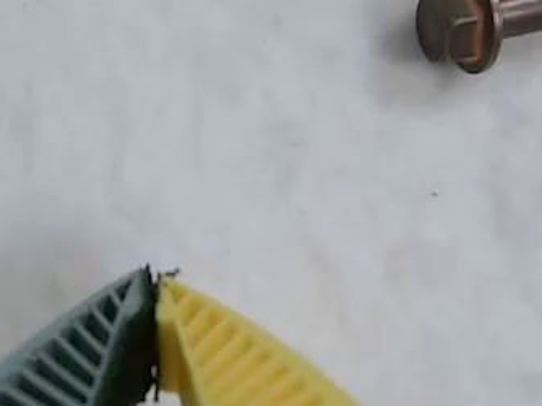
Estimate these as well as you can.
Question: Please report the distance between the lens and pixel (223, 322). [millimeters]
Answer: 116 millimeters.

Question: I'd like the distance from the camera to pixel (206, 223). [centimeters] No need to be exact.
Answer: 15 centimeters.

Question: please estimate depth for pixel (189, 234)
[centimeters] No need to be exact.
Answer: 15 centimeters.

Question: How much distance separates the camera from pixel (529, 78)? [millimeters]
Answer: 153 millimeters.

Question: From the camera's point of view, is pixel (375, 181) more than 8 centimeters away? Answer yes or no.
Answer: Yes.

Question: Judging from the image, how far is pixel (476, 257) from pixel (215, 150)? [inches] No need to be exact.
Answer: 2 inches.

